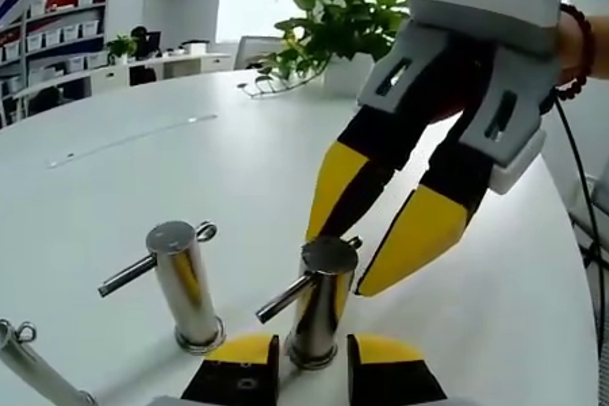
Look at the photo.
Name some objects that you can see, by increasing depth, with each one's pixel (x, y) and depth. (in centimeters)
1. gray mesh chair: [251, 49]; 187.3 cm
2. green potted plant: [121, 48]; 229.9 cm
3. white desk: [184, 64]; 292.3 cm

